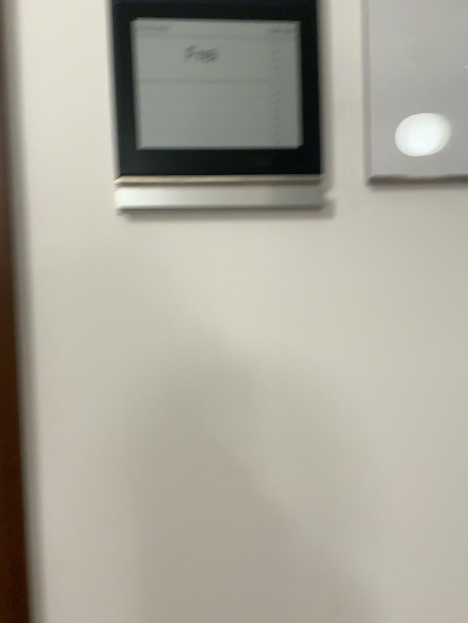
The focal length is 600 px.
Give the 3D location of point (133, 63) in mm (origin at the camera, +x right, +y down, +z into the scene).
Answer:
(-98, -242, 584)

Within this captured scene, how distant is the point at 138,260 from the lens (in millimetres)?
604

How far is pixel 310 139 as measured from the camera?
620 mm

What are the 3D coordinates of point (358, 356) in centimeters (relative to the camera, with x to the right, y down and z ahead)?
(13, 5, 65)

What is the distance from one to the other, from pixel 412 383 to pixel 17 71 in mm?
512

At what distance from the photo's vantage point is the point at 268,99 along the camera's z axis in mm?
605

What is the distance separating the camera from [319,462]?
645mm

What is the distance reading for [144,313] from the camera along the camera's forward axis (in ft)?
1.99

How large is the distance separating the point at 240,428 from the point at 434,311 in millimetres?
246

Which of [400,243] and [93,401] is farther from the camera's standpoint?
[400,243]

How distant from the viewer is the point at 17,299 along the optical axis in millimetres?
574

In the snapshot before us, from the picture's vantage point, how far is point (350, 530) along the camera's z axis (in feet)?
2.15

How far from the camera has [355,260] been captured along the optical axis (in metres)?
0.64

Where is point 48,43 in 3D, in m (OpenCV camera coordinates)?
(-0.18, -0.26, 0.58)

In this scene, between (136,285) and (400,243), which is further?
(400,243)

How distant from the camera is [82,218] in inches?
23.4

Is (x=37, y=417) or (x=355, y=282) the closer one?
(x=37, y=417)

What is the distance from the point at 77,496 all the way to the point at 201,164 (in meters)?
0.36

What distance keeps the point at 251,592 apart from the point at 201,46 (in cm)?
56

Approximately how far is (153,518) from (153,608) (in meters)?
0.10

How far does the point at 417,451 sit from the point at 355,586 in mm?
162
